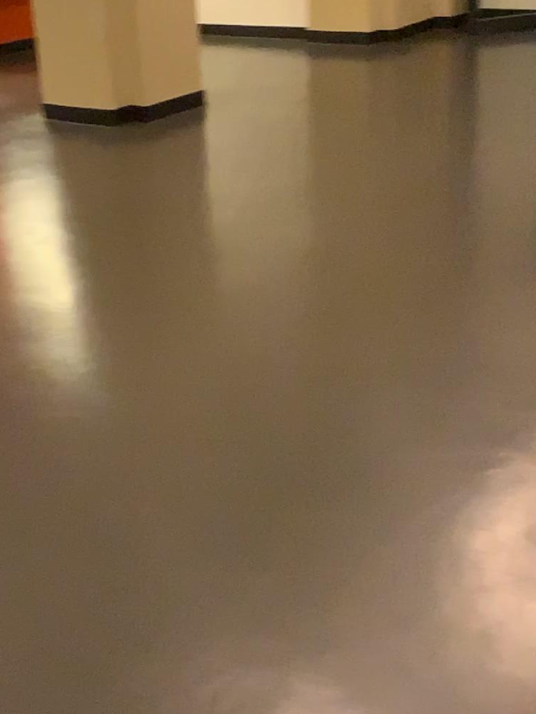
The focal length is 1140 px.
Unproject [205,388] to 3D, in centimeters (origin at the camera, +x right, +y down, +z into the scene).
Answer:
(-18, 9, 319)

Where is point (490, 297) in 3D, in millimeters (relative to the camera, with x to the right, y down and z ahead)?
(704, -188, 3652)

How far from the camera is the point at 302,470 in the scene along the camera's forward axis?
9.05 feet

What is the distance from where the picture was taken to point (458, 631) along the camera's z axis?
2.18 meters

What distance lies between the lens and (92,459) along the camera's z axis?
2.85m

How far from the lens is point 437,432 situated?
114 inches

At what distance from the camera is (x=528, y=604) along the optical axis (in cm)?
225

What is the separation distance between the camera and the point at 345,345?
3.41 meters

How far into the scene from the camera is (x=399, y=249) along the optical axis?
4.14 metres

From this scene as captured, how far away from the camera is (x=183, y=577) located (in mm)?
2378

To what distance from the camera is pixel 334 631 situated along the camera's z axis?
2.20 m
